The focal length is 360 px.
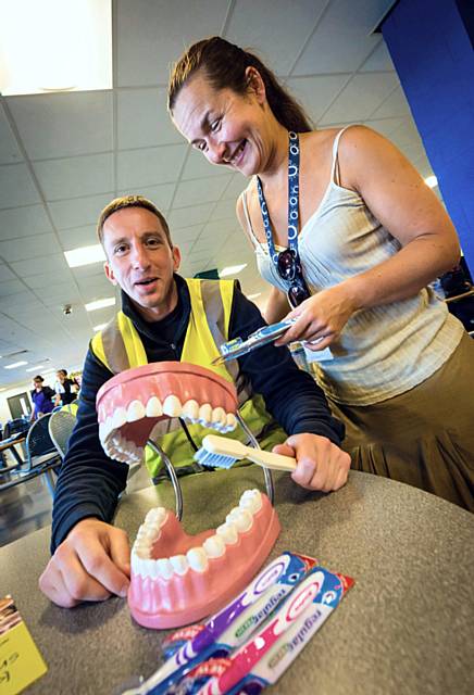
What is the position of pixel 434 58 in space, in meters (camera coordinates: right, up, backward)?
(1.24, 1.82, -2.26)

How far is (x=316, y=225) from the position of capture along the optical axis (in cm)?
86

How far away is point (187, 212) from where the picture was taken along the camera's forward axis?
4.37 m

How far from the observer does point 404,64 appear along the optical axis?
2434 millimetres

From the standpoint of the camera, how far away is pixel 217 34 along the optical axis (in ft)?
7.21

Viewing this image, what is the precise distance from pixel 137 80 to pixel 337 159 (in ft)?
6.86

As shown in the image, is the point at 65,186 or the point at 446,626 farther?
the point at 65,186

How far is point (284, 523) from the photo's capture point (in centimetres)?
51

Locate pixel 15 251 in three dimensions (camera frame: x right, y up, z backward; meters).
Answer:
(-2.40, 1.04, -3.91)

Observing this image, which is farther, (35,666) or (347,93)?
(347,93)

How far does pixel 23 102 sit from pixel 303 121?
2.05 meters

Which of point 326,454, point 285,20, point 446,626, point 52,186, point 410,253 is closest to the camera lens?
point 446,626

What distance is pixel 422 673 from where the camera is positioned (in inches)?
10.3

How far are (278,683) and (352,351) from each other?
0.69 meters

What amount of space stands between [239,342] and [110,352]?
34 cm

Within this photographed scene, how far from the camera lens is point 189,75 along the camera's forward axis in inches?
34.2

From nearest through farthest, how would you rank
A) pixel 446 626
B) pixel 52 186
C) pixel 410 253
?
1. pixel 446 626
2. pixel 410 253
3. pixel 52 186

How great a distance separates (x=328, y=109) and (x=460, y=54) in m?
1.45

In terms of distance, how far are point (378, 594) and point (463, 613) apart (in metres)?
0.07

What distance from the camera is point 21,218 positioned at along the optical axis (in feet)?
11.0

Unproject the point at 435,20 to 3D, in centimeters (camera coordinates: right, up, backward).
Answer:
(120, 198, -218)

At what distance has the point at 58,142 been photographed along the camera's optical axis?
259 cm

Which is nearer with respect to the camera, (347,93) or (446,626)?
(446,626)
